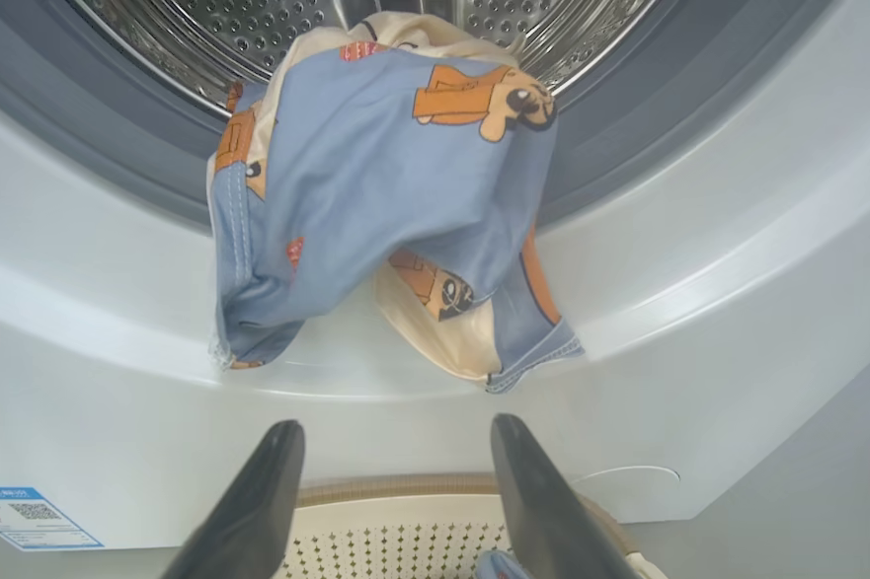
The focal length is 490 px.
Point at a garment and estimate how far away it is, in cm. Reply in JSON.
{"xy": [374, 180], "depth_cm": 14.6}
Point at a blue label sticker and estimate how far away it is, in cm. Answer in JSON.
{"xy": [14, 511], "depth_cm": 31.4}
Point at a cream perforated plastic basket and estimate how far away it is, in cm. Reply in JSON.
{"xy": [392, 536], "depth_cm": 33.6}
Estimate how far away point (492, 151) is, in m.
0.140
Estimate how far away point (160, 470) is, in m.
0.288
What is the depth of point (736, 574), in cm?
38.3
